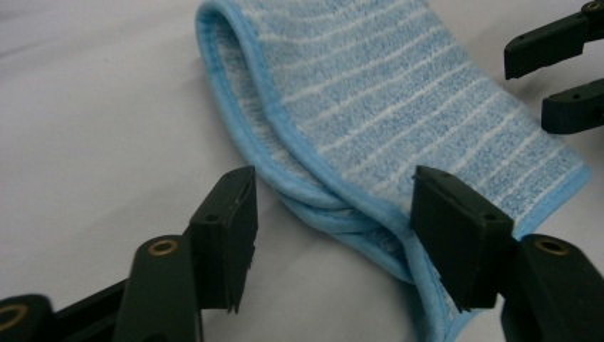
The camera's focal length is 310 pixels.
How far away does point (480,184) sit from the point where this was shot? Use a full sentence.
The range from the camera to point (480,184) is 5.6 inches.

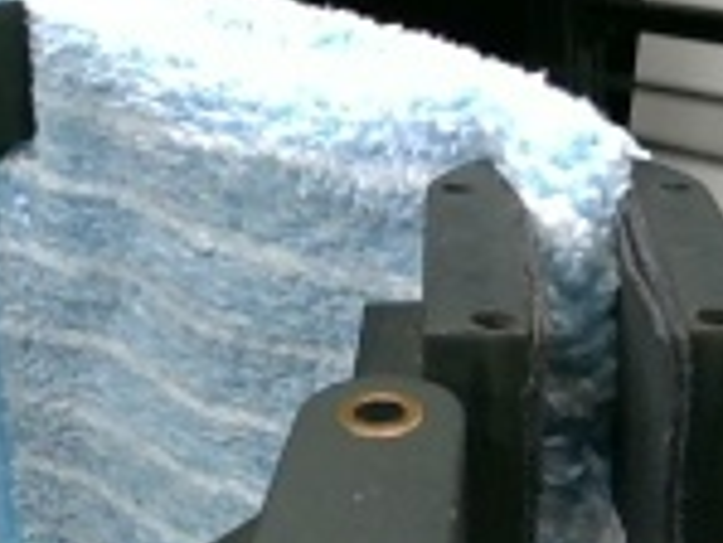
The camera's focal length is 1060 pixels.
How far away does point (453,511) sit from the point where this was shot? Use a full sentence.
The range from the camera to point (453,511) is 2.4 inches.

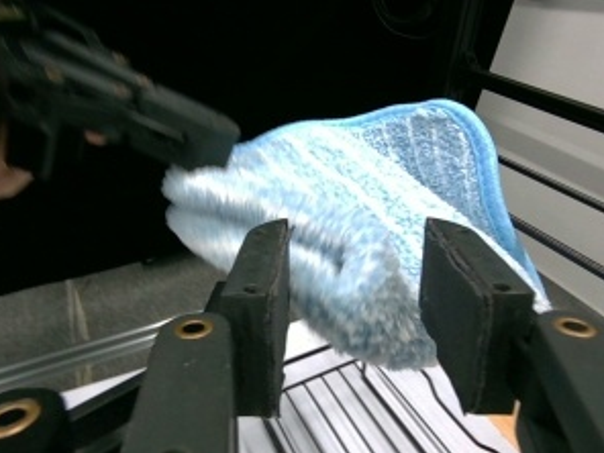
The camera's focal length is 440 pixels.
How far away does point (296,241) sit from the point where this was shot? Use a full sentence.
The range from the camera to point (296,241) is 5.8 inches.

